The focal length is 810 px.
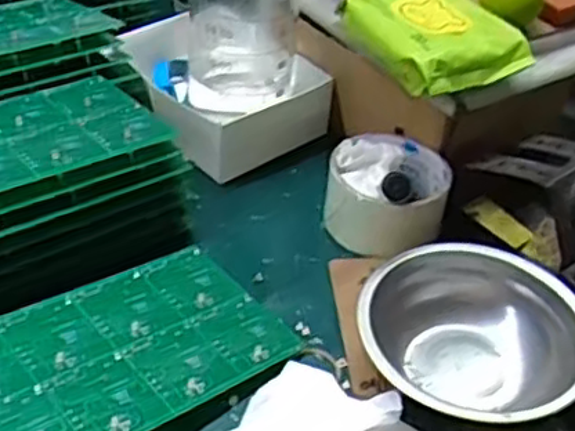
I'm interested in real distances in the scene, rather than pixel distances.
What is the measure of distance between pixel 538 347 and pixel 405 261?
0.091 m

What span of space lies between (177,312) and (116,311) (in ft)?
0.113

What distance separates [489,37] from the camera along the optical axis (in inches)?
21.16

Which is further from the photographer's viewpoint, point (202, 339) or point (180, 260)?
point (180, 260)

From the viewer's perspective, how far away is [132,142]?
501 millimetres

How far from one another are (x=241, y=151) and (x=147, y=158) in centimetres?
10.2

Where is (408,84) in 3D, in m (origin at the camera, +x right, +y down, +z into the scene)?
(0.079, -0.086, 0.527)

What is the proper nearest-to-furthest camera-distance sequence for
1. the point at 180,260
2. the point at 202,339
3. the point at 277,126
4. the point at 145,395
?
the point at 145,395, the point at 202,339, the point at 180,260, the point at 277,126

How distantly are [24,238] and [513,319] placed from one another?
0.289m

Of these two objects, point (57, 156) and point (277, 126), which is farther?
point (277, 126)

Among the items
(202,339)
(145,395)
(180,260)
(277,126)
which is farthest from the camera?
(277,126)

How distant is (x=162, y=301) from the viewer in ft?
1.584

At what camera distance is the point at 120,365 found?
1.428 ft

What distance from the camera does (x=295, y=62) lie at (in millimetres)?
642

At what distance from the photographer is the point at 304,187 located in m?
0.604

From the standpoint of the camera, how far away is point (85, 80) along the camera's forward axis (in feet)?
1.870

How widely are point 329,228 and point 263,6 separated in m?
0.180

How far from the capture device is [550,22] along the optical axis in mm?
597

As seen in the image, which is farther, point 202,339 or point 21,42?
point 21,42

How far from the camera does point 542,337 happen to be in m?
0.466

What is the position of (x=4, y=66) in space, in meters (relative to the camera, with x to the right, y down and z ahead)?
(-0.189, -0.100, 0.550)

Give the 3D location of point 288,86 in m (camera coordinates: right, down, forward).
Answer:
(0.001, -0.104, 0.650)

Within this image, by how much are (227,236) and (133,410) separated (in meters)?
0.176
